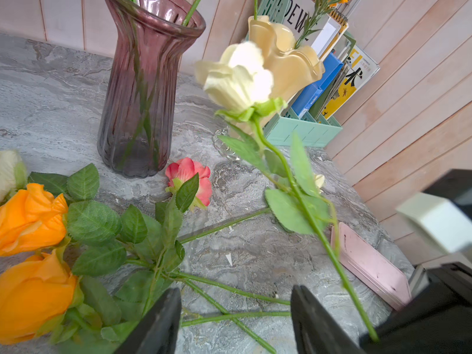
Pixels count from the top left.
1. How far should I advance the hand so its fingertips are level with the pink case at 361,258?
around 24.2 cm
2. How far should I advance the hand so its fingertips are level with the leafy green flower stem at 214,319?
around 8.5 cm
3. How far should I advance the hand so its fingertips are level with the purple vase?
around 15.7 cm
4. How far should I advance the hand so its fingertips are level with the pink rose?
around 21.0 cm
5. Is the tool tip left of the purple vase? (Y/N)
N
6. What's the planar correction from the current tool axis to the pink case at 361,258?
right by 26.8 cm, down by 23.9 cm
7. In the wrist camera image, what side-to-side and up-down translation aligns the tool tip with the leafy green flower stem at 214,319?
left by 2.6 cm, down by 16.6 cm
